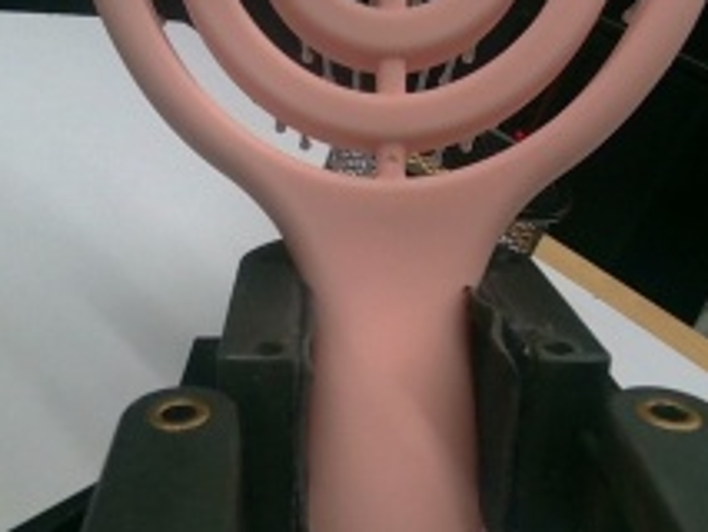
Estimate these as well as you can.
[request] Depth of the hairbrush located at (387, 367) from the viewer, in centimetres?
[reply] approximately 7.9 cm
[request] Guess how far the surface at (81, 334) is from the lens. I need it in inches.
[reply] approximately 9.9 in
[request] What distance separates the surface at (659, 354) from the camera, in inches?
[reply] approximately 16.0 in
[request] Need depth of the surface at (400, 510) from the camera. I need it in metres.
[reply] approximately 0.082 m
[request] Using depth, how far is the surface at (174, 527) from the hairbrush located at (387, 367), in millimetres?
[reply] approximately 33 mm
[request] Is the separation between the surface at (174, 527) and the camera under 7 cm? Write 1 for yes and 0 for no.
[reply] 1
